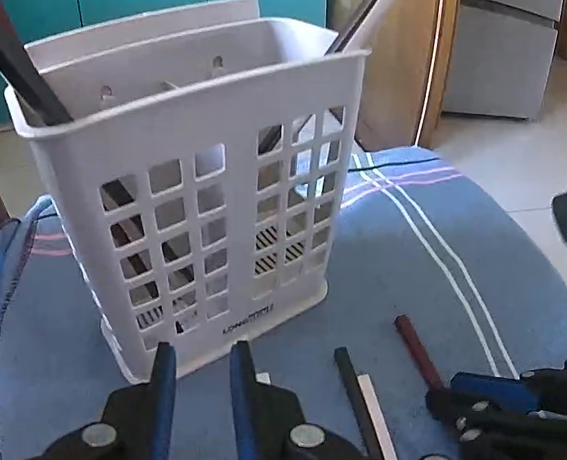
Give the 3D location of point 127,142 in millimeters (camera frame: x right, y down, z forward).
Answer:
(-47, -28, 122)

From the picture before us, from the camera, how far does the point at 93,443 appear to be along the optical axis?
6.9cm

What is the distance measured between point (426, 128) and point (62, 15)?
1.14 meters

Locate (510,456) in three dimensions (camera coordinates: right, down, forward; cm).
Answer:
(8.2, 7.4, 11.6)

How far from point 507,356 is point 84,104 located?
0.873 feet

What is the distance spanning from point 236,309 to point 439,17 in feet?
2.93

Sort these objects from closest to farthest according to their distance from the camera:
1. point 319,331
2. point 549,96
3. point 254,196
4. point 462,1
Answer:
point 254,196, point 319,331, point 462,1, point 549,96

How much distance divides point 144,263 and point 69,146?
0.206 feet

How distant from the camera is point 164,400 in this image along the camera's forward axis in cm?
9.1

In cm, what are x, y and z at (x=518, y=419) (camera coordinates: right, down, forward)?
(9.2, 6.8, 13.1)

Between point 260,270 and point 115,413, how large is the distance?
131 mm

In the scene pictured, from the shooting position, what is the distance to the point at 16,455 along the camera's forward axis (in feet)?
0.50

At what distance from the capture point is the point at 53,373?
0.19 metres

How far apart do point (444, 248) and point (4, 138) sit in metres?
1.50

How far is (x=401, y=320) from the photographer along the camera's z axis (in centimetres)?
24.3

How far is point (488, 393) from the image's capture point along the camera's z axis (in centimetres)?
18.1

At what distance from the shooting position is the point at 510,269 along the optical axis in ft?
0.90

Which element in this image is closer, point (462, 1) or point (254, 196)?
point (254, 196)

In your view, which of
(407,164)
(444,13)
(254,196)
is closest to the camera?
(254,196)

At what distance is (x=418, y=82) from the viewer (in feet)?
3.17

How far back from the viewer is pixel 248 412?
81mm

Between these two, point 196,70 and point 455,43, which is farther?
point 455,43
